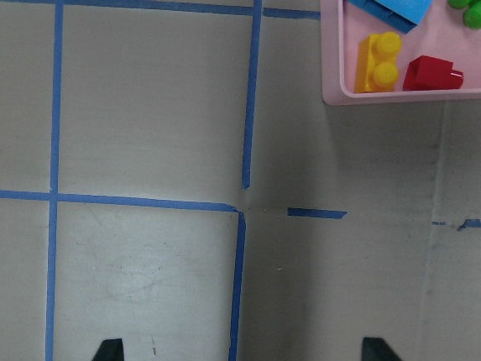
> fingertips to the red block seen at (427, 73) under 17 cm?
no
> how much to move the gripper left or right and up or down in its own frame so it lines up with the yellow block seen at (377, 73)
right: 16.1 cm; up: 16.7 cm
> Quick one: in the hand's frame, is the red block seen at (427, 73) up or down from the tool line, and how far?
up: 17.2 cm
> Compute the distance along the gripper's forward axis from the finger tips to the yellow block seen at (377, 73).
28.2 cm
